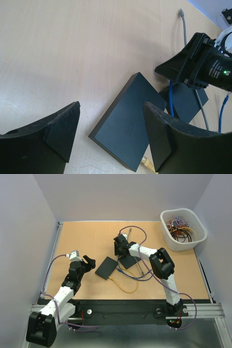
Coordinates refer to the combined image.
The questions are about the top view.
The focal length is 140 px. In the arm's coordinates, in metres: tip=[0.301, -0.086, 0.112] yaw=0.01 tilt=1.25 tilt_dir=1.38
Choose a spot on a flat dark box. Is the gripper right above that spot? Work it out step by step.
Flat dark box: at (127, 123)
Spot straight below the gripper: (81, 115)
Offset right in the image ≈ 0.077 m
Offset up in the image ≈ -0.013 m
Image right, in the arm's axes = (cos(yaw), sin(yaw)) = (cos(0.01), sin(0.01)) = (1.000, 0.010)
Image up, in the arm's axes = (-sin(yaw), cos(yaw)) = (-0.010, 1.000)
Move = offset right × image right + offset up × image up = 0.077 × (1.000, 0.010) + (-0.013) × (-0.010, 1.000) = (0.077, -0.012) m
Goal = tip + move = (0.301, -0.086) + (0.077, -0.012) = (0.378, -0.098) m
Length of the move = √(0.077² + (-0.012)²) = 0.078 m
Lined up (within 0.02 m)? 0.078 ≥ 0.02, so no
